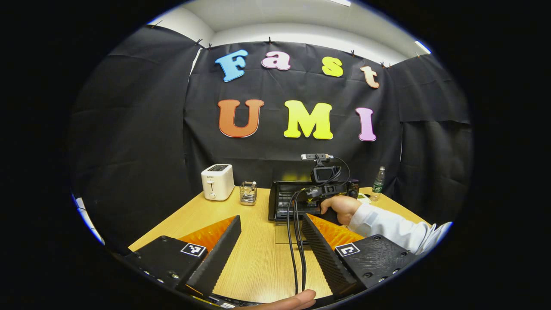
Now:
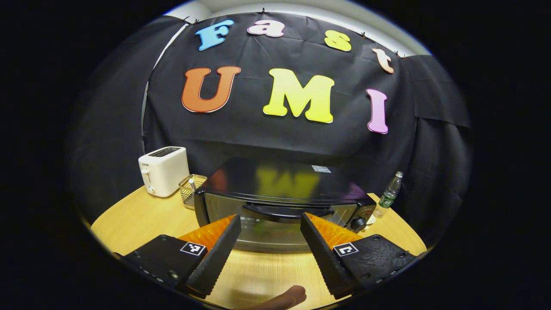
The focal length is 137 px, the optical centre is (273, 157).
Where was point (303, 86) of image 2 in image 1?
[309, 113]
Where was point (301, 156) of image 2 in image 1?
[313, 165]
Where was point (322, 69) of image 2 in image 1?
[322, 97]
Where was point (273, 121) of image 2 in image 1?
[291, 141]
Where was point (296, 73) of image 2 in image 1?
[304, 103]
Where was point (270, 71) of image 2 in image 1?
[285, 103]
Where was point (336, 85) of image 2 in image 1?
[333, 109]
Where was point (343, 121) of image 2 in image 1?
[340, 136]
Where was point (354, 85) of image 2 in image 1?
[346, 106]
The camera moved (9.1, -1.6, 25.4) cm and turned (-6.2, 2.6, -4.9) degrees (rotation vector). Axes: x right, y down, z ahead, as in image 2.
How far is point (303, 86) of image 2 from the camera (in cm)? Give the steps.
In image 1: (309, 113)
Lens distortion: too large to triangulate
Depth ≈ 55.7 cm
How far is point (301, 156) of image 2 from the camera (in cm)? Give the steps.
In image 1: (313, 165)
Lens distortion: small
With the camera's turn undone = (313, 165) rotated by (6.2, -2.6, 4.9) degrees = (306, 153)
Shift in x = 306 - 301 = 5 px, too small to triangulate
Depth ≈ 62.0 cm
